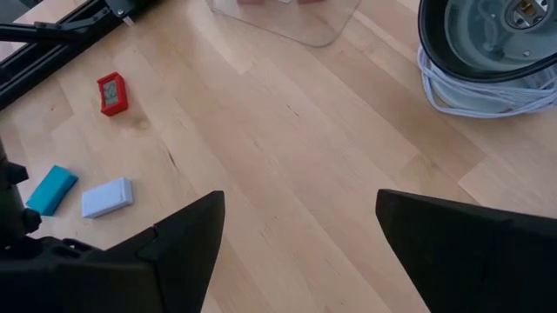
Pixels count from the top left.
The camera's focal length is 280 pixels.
Estimate the physical length of the white block near 109,196 from the picture. Measure in inches. Digits only. 2.6
Which of these two is further from the camera: the white block near 109,196, the red-framed tag? red-framed tag
How wide is the red-framed tag from the gripper's point of view, in inches? Digits only. 1.6
